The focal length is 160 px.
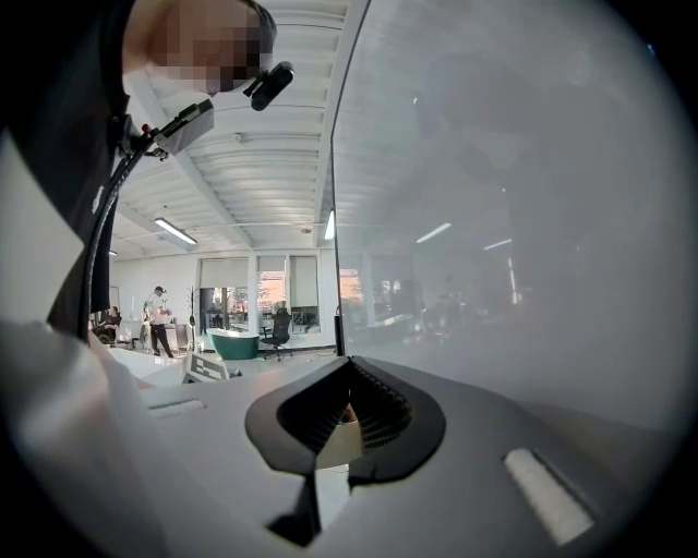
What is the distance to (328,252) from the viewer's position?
12.191 feet

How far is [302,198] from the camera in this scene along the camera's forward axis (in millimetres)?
2391

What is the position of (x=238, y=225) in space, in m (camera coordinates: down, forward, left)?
(-0.918, 2.552, 2.018)

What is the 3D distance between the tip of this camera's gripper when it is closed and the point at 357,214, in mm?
220

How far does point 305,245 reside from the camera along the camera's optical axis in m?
3.642

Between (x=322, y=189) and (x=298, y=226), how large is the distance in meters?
1.338

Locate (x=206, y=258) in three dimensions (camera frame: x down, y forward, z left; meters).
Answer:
(-0.399, 3.069, 3.314)

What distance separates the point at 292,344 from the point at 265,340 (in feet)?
1.933

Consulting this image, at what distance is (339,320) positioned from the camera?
374 millimetres

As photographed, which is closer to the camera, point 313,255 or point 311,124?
point 311,124

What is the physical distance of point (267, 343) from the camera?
3.094 meters

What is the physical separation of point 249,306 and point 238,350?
0.931 metres

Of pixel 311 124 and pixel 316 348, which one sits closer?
pixel 311 124

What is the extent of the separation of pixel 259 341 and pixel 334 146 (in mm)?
3745

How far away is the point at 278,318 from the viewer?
329.1 cm

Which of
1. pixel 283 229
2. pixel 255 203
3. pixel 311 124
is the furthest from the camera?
pixel 283 229

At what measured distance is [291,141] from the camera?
139.4 centimetres

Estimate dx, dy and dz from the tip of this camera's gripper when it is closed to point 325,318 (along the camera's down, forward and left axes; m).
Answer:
(0.884, 3.426, 0.553)

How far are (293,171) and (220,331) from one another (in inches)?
136.18

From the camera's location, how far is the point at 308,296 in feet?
11.570

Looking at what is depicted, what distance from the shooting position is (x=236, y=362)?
2.617 metres

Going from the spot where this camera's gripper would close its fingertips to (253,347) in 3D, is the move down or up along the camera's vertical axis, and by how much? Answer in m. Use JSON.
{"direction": "down", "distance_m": 1.382}

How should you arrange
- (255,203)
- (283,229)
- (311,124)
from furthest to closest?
(283,229) > (255,203) > (311,124)

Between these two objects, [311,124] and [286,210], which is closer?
[311,124]

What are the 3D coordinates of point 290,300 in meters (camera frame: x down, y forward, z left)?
(0.521, 3.427, 1.306)

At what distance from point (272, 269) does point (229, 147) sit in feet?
8.130
